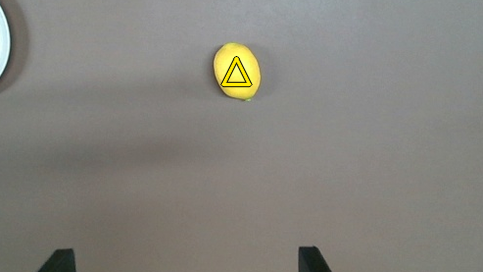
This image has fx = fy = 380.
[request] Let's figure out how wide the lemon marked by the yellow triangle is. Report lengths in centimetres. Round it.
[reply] Probably around 7 cm.
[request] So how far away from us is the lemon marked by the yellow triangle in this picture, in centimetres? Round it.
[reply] Depth: 53 cm.
